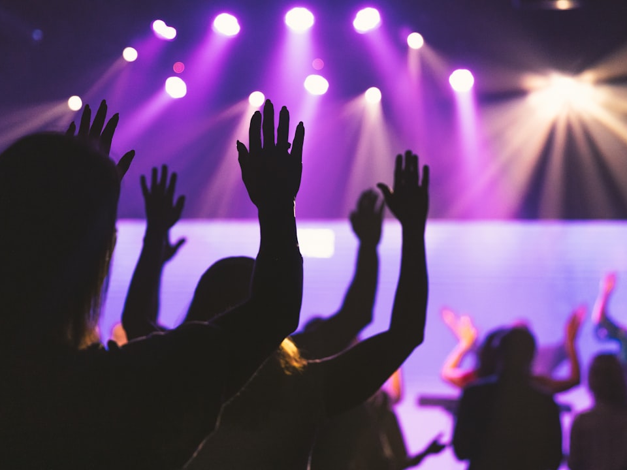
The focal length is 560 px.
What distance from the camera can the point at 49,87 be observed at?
4.85 meters

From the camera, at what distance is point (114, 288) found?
4919mm

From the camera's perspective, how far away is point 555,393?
3251 mm

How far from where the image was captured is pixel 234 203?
4.91 meters

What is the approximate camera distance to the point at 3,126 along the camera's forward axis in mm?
4861

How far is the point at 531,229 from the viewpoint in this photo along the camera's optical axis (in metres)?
4.60

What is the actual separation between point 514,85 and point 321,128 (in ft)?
5.40

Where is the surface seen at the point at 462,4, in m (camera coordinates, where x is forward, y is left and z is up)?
(4.26, -1.15, 1.77)

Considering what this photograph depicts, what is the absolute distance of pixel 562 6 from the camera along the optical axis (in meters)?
4.01

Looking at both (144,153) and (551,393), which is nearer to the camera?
(551,393)

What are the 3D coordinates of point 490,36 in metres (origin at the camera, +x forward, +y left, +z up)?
(4.39, -1.41, 1.57)

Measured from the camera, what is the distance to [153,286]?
1573 mm

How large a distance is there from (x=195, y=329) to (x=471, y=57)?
432 cm

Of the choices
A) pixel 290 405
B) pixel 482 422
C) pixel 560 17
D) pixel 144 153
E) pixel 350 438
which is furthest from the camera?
pixel 144 153

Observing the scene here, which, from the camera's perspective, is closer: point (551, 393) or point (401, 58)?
point (551, 393)

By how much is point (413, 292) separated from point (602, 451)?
2.11m

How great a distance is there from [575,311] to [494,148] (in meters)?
1.49

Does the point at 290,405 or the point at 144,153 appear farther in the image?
the point at 144,153

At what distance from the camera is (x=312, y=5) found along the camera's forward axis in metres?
4.42

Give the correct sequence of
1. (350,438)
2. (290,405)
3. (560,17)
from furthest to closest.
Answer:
(560,17) > (350,438) > (290,405)

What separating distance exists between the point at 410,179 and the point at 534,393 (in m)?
1.68

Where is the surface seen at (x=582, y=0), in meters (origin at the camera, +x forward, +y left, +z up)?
(3.98, -1.93, 1.69)

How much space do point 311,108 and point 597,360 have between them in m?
3.04
